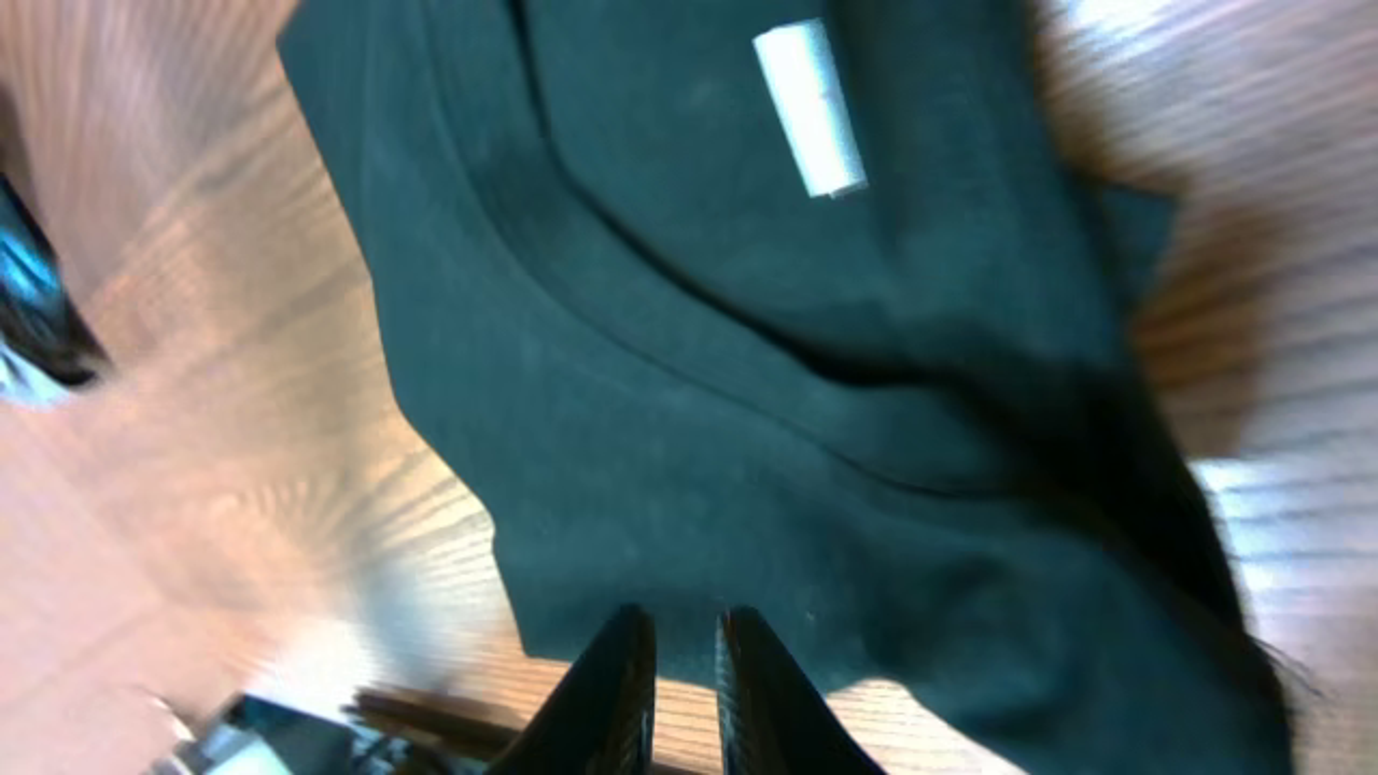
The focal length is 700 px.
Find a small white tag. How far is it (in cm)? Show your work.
Position in the image: (812, 108)
Edges: (780, 120), (843, 99)
Apparent span = √((843 - 780)² + (120 - 99)²) = 66 px
Real span ≈ 1.3 cm
Distance = focal length · real span / apparent span = 700 · 1.3 / 66 = 13.8 cm
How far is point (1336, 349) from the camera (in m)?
0.134
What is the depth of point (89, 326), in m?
0.505
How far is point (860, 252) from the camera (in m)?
0.139
